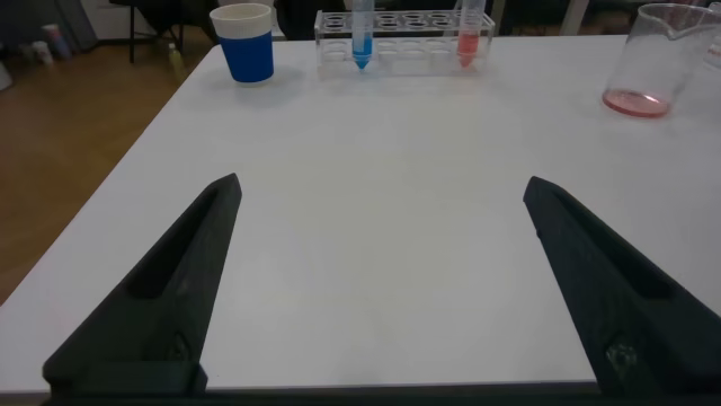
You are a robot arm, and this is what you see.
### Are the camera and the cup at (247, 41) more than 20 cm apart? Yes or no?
yes

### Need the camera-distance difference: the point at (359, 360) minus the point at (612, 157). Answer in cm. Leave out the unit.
-14.9

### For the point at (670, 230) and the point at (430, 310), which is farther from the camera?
point at (670, 230)

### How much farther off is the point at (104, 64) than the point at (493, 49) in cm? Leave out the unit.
186.3

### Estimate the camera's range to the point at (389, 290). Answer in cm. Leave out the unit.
25.9

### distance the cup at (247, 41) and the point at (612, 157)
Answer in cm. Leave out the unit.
43.9

